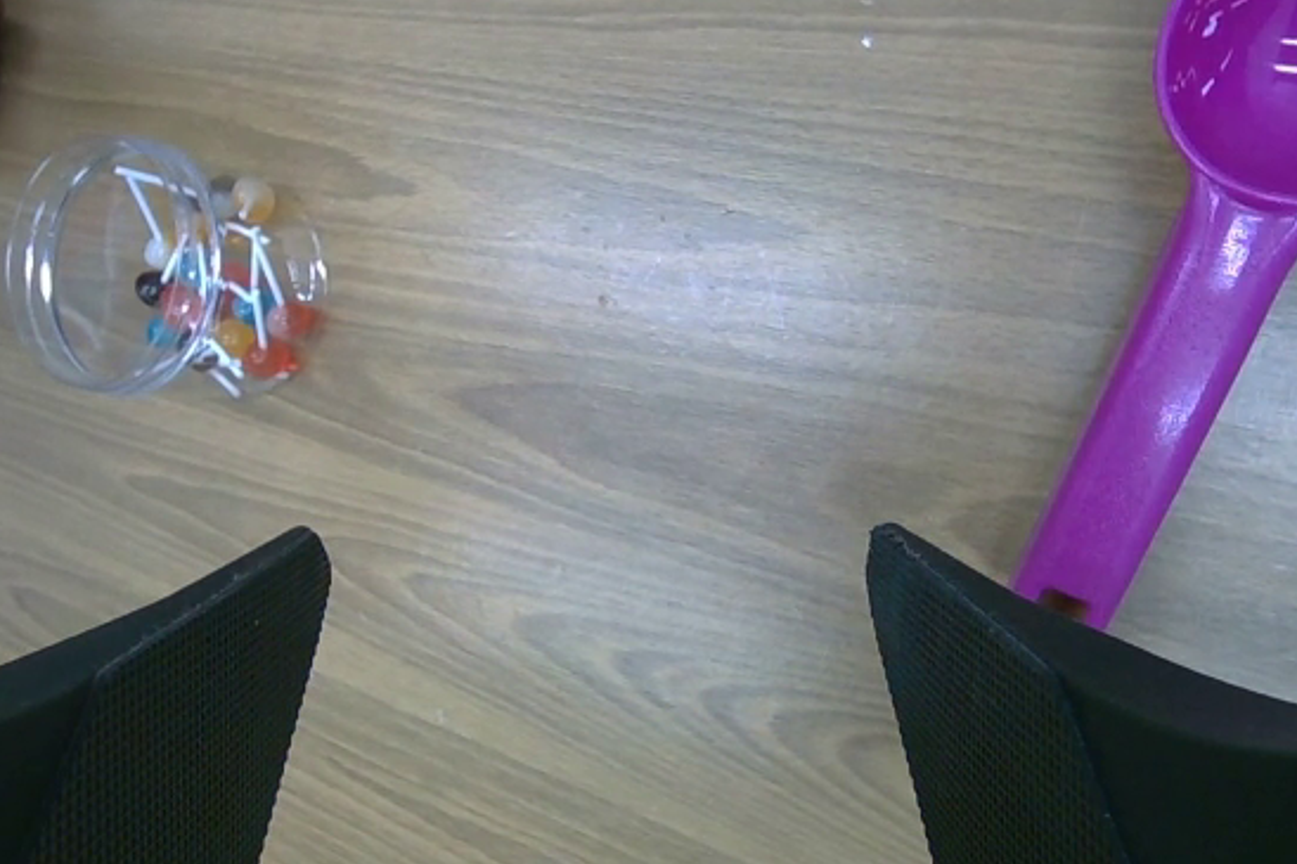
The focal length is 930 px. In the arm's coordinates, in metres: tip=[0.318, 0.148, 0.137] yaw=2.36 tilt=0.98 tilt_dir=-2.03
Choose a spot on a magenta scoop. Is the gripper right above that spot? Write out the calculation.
Magenta scoop: at (1267, 74)
Going straight down, the gripper lands at: (794, 507)
Error right in the picture ~ 0.111 m
Error up in the picture ~ 0.093 m
Picture right, in the arm's axes = (cos(yaw), sin(yaw)) = (cos(2.36), sin(2.36)) = (-0.710, 0.704)
Picture up, in the arm's axes = (-sin(yaw), cos(yaw)) = (-0.704, -0.710)
Move = error right * picture right + error up * picture up = 0.111 * (-0.710, 0.704) + 0.093 * (-0.704, -0.710) = (-0.144, 0.012) m
Goal = tip + move = (0.318, 0.148) + (-0.144, 0.012) = (0.174, 0.160) m
Distance to move = sqrt((-0.144)**2 + 0.012**2) = 0.144 m
Lined up (within 0.02 m)? 0.144 >= 0.02, so no
